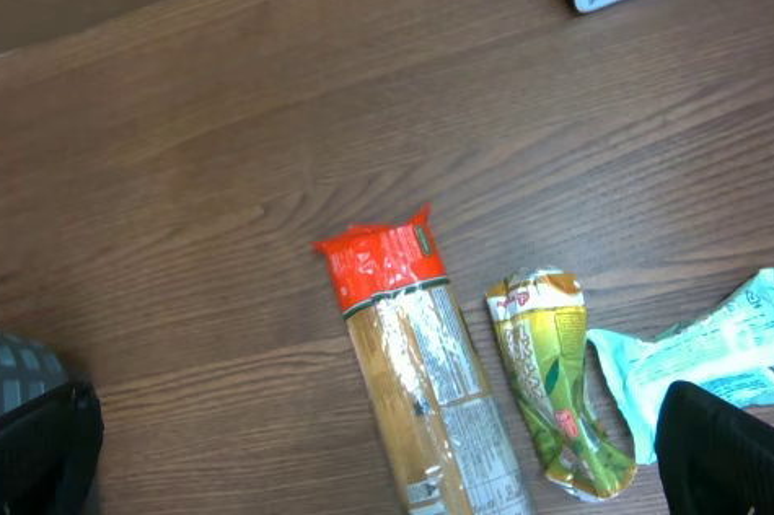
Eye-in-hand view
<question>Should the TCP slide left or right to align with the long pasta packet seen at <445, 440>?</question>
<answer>right</answer>
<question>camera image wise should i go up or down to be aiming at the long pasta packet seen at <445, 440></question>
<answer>down</answer>
